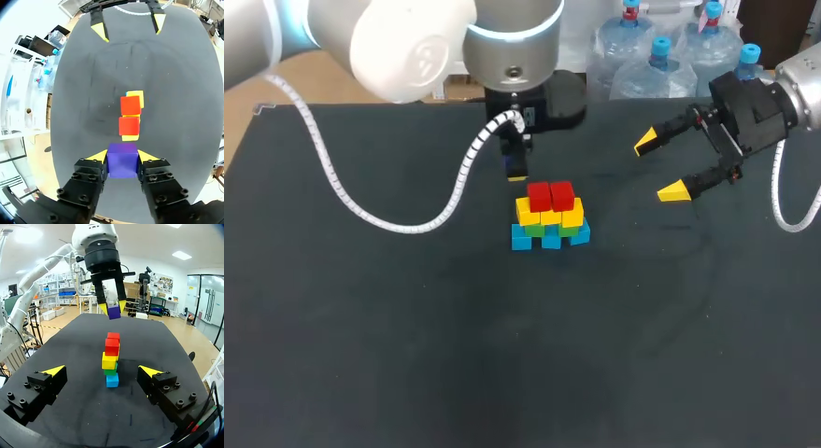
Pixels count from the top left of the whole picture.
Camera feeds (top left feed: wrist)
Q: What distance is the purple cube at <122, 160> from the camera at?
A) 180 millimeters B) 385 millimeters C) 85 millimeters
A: C)
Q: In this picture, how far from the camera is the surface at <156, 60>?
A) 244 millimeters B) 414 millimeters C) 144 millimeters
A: A)
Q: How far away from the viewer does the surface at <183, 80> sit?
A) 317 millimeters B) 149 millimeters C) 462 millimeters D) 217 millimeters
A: D)
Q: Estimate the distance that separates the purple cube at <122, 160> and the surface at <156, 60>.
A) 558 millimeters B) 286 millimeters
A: B)
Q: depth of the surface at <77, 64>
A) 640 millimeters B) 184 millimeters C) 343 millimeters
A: C)
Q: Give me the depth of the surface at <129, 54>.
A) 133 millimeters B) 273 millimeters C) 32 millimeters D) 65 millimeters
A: B)
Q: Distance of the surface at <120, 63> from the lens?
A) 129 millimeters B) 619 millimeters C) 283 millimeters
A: C)
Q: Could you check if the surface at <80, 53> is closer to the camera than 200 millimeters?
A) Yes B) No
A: B)
